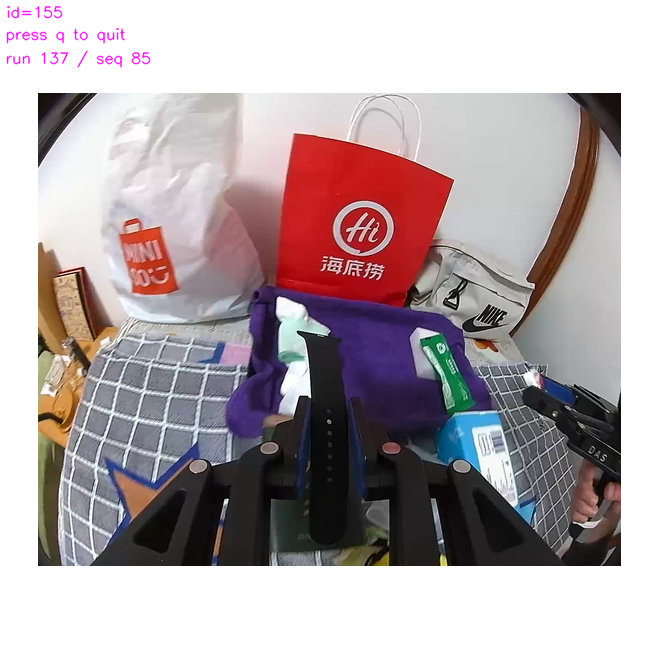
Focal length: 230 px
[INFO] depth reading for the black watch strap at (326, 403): 11.6 centimeters
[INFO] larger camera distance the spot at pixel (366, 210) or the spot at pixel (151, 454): The spot at pixel (366, 210)
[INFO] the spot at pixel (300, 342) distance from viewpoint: 27.7 centimeters
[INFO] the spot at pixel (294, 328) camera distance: 28.8 centimeters
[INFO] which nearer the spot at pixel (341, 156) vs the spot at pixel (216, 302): The spot at pixel (341, 156)
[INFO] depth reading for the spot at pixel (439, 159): 31.8 centimeters
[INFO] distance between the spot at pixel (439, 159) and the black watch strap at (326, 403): 46.9 centimeters
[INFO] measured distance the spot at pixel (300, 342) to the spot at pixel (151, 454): 22.4 centimeters
